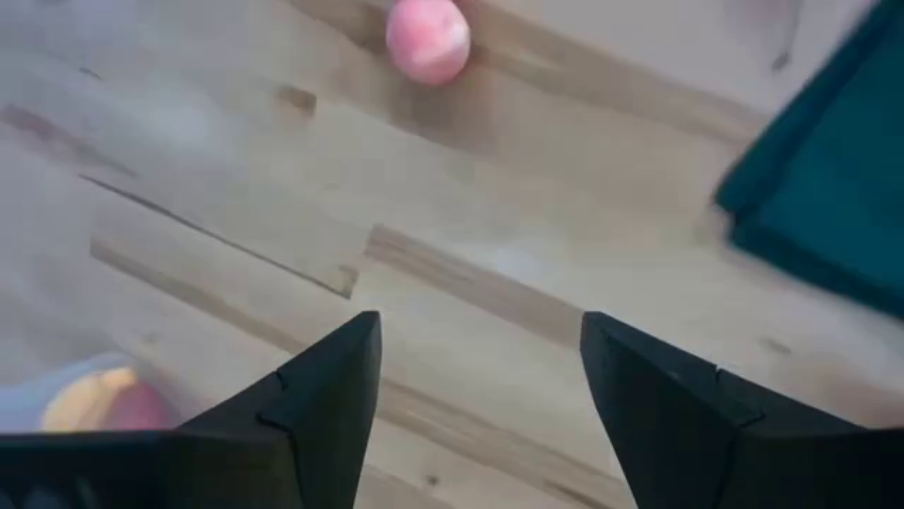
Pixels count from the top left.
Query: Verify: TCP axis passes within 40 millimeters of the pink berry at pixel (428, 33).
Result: no
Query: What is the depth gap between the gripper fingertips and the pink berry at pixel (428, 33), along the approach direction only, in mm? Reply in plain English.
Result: The approach-axis offset between the TCP and the pink berry at pixel (428, 33) is 88 millimeters.
